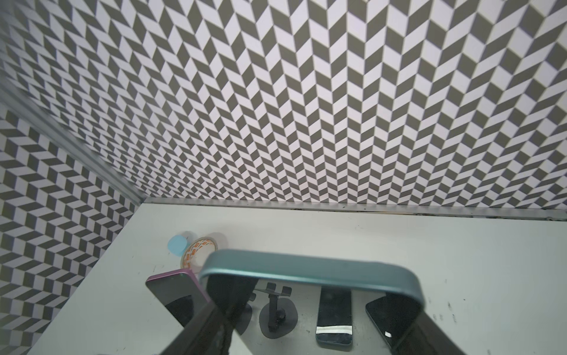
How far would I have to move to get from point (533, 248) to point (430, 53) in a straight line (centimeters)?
Just about 41.9 centimeters.
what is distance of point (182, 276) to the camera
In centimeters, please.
Maybe 29.6 centimeters.
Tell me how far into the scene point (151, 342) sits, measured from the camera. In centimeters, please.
38.5 centimeters or so.
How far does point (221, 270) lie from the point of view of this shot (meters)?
Maybe 0.061 meters.
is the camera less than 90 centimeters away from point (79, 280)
yes
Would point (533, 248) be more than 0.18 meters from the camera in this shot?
yes
